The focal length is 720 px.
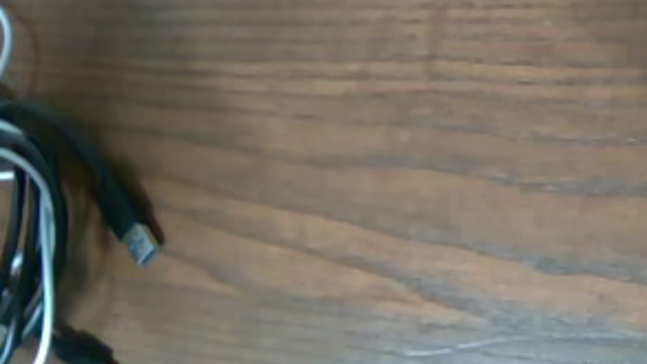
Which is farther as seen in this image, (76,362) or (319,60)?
(76,362)

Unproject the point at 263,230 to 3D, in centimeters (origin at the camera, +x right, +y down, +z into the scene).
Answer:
(-2.2, 1.9, 28.3)

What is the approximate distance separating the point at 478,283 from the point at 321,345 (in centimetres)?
6.5

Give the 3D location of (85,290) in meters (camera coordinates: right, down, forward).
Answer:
(-0.101, 0.047, 0.325)

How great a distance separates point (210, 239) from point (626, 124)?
16.5 cm

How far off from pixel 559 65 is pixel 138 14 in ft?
0.600

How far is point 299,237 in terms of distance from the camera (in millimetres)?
275

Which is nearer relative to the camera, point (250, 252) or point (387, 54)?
point (387, 54)

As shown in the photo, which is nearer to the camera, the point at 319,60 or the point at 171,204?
the point at 319,60

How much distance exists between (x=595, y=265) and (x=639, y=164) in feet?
0.116

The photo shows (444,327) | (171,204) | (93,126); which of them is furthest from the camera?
(93,126)

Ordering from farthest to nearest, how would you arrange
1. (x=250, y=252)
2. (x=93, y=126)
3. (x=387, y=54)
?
(x=93, y=126), (x=250, y=252), (x=387, y=54)

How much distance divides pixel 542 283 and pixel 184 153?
6.13 inches

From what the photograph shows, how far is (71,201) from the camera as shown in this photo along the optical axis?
33.5 centimetres

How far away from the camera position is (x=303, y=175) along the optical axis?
0.909ft

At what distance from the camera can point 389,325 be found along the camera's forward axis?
25.3 cm

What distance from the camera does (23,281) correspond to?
31.4 cm

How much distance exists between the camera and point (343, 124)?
0.271 metres

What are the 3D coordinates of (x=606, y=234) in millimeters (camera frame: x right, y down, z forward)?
(91, 17, 219)

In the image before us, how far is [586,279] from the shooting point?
0.722 feet

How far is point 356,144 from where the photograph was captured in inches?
10.53

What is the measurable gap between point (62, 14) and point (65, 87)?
0.108 ft

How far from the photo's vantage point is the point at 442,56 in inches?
10.00
